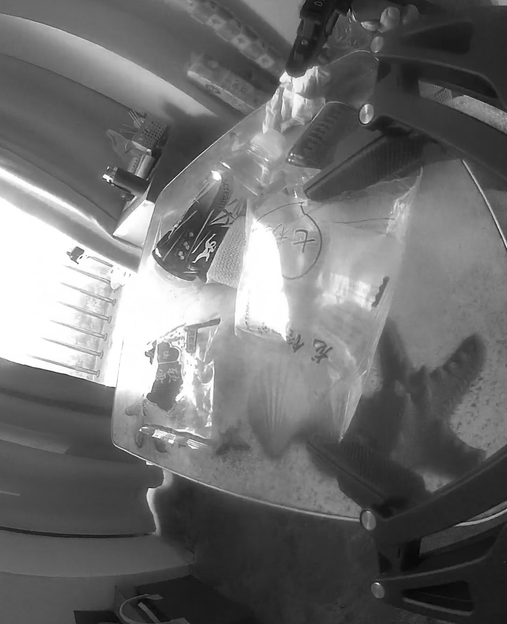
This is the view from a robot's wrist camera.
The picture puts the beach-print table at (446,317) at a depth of 164 millimetres.
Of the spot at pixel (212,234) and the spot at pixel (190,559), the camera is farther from the spot at pixel (190,559).
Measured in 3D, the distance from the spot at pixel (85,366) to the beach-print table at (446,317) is 2369 millimetres.
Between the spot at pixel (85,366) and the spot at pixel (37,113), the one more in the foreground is the spot at pixel (37,113).
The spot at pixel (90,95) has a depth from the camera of 1039 millimetres.
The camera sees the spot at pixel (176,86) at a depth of 1100 millimetres.
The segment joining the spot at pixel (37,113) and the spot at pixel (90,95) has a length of 322 millimetres.
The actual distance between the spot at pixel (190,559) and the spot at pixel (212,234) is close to 1187 millimetres.
